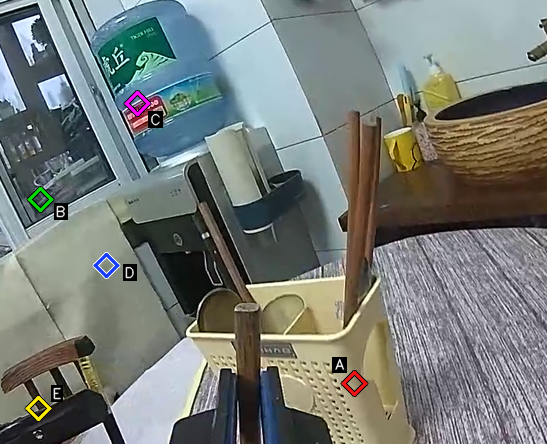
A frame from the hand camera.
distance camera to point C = 95 cm
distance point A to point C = 88 cm
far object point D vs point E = point D
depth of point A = 25 cm
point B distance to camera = 104 cm
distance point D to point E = 42 cm
